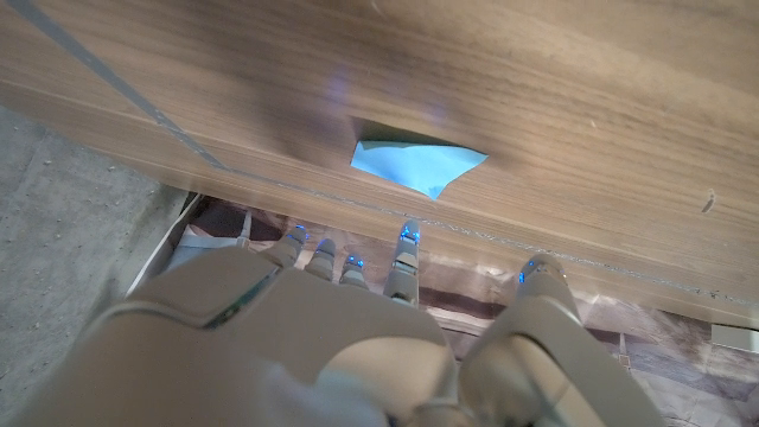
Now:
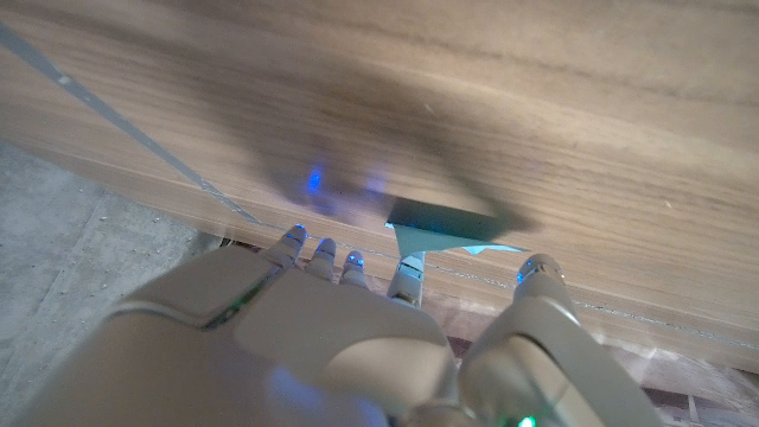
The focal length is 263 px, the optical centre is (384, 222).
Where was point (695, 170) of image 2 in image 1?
[613, 82]
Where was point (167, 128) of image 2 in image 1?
[110, 38]
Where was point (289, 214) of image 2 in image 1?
[256, 154]
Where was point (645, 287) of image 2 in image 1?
[585, 224]
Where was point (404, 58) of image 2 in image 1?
out of view
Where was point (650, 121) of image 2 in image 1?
[573, 25]
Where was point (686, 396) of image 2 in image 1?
[618, 334]
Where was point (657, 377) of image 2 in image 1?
[597, 319]
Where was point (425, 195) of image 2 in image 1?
[387, 122]
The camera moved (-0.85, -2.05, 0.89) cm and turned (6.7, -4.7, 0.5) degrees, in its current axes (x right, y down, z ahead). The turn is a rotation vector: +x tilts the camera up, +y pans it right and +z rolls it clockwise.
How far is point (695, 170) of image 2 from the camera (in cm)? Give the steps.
In image 1: (613, 82)
Lens distortion: small, but non-square pixels can throw off triangulation
Depth ≈ 8.1 cm
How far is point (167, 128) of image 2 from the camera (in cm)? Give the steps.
In image 1: (110, 38)
Lens distortion: small, but non-square pixels can throw off triangulation
Depth ≈ 14.2 cm
